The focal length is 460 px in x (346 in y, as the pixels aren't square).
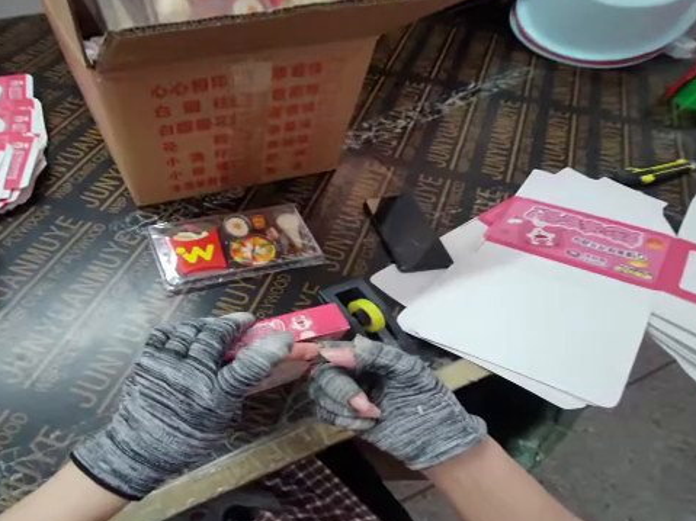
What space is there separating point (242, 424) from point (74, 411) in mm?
166

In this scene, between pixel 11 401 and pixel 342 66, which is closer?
pixel 11 401

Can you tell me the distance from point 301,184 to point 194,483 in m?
0.480

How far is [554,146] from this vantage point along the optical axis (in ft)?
2.555

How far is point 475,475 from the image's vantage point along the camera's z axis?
0.284 metres

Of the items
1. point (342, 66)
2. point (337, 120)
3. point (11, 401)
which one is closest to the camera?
point (11, 401)

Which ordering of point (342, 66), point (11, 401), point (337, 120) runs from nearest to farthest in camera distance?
point (11, 401) → point (342, 66) → point (337, 120)

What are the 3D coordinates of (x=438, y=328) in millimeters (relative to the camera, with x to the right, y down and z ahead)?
(94, 100, 520)

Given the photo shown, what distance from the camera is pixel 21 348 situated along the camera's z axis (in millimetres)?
420

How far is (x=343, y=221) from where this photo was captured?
2.006 ft

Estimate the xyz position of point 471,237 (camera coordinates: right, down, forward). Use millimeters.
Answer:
(147, -35, 624)

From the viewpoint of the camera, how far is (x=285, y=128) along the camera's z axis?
547 millimetres

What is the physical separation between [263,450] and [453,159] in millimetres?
574

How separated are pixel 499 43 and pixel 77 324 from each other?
0.948m

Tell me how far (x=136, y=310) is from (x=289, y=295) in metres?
0.174

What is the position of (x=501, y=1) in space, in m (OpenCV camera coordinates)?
(0.273, -0.644, 1.014)

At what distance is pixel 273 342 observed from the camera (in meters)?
0.274

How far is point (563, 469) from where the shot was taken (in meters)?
1.106

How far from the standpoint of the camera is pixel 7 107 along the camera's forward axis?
597 millimetres

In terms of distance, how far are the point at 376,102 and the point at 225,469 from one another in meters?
0.714

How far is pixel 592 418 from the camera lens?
3.808ft

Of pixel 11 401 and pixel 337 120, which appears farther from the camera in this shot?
pixel 337 120
